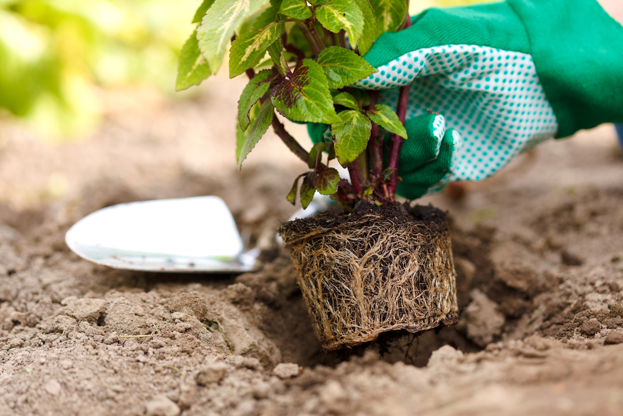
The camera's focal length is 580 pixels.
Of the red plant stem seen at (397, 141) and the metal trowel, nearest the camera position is the red plant stem.
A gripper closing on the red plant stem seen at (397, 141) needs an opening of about 0.6 centimetres.
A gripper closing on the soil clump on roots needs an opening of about 9.0 centimetres.
